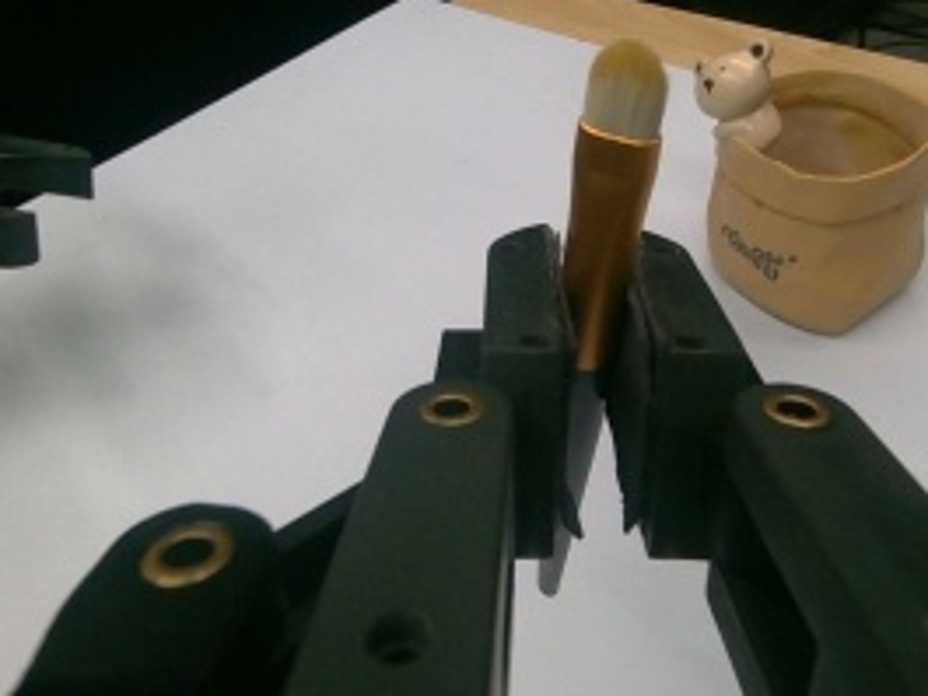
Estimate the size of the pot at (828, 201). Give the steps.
Real size: about 10.1 cm
Edges: (798, 322), (842, 70)
Size in the image = sqrt((842 - 798)^2 + (322 - 70)^2) = 256 px
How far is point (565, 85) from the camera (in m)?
0.491
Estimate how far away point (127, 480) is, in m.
0.320
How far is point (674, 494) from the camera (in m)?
0.079
